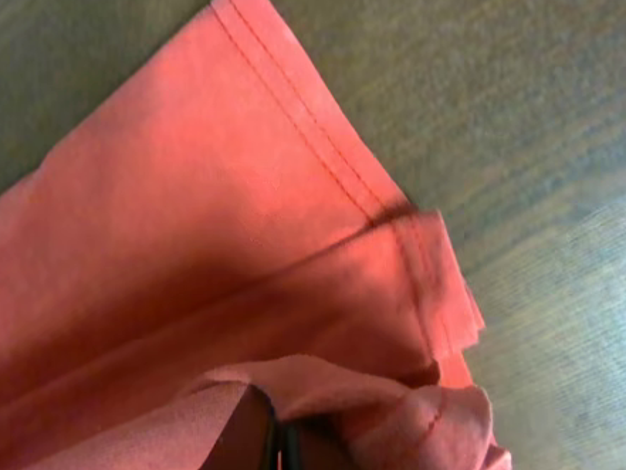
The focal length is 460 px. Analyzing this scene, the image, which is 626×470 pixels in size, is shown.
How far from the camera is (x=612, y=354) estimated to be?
144mm

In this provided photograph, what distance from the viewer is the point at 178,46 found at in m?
0.159

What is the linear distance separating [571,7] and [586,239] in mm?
68

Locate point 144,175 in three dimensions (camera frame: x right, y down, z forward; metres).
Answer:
(-0.062, -0.022, 0.165)

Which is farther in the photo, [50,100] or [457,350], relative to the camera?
[50,100]

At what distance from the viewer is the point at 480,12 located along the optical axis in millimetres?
143

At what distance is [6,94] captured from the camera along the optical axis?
0.179 meters

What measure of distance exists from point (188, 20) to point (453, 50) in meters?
0.092

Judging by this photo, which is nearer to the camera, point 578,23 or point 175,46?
point 578,23

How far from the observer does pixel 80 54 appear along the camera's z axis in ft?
0.561

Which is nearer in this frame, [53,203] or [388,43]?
[388,43]

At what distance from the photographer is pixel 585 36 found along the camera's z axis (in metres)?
0.138

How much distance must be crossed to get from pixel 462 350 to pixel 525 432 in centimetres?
3.3

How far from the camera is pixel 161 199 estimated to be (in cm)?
16.5

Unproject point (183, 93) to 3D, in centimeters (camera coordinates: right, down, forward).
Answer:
(-4.6, -5.0, 16.0)

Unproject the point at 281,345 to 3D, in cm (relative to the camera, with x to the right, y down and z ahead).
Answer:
(-1.1, 3.8, 16.0)

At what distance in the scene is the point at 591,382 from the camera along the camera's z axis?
5.74 inches

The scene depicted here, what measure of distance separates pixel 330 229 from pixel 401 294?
0.031m

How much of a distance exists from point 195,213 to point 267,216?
27mm

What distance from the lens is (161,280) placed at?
168mm
